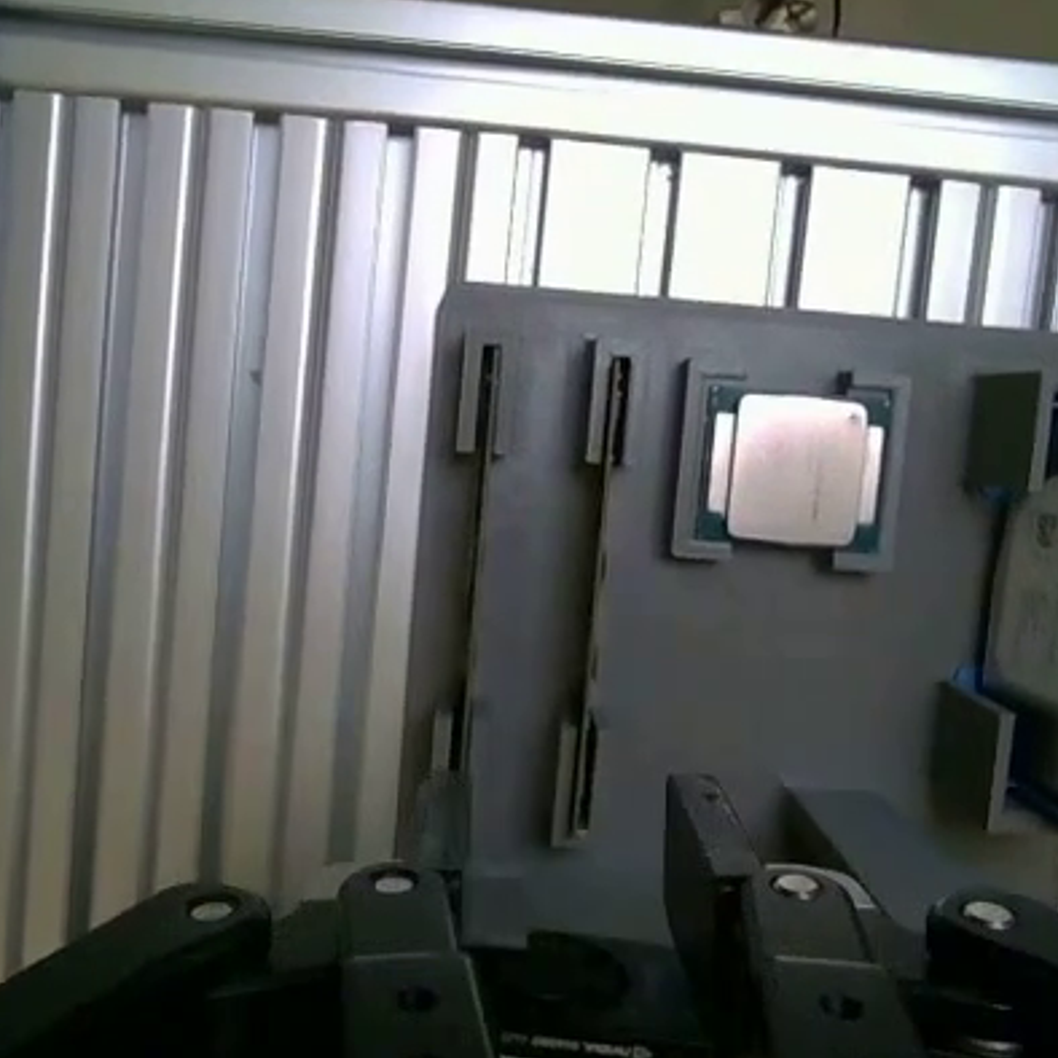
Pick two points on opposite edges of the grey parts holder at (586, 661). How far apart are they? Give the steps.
Real span ≈ 17.1 cm
Edge pixels: (416, 608), (973, 652)
Apparent span = √((973 − 416)² + (652 − 608)²) = 559 px
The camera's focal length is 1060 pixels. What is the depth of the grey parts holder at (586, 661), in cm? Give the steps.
Depth = focal length × real span ÷ apparent span = 1060 × 17.1 ÷ 559 = 32.4 cm
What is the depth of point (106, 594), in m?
0.329
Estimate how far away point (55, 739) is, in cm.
33.0
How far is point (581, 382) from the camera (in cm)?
31.5
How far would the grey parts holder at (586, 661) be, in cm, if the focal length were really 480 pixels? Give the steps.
Depth = focal length × real span ÷ apparent span = 480 × 17.1 ÷ 559 = 14.7 cm
